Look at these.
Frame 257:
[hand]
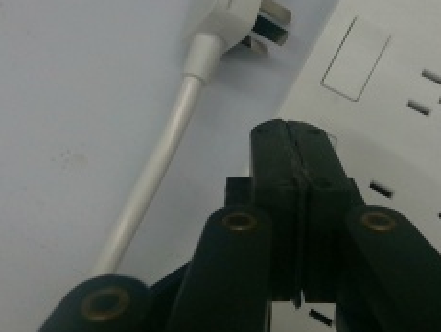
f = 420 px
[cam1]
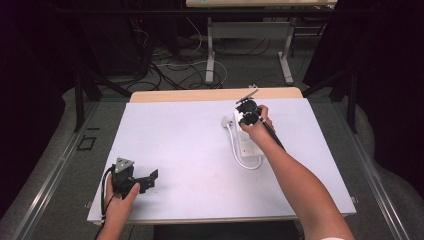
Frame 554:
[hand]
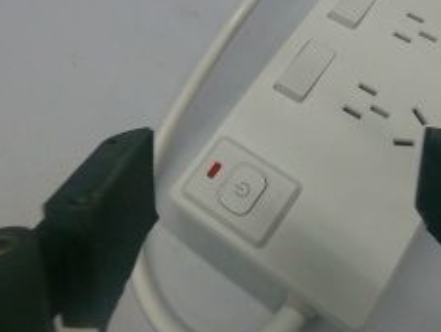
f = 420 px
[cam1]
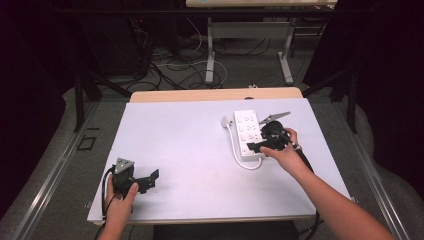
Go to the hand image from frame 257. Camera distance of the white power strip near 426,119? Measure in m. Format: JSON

{"value_m": 0.140}

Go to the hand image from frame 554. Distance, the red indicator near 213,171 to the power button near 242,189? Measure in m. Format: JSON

{"value_m": 0.013}

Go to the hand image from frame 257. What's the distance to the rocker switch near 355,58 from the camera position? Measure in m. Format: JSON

{"value_m": 0.145}

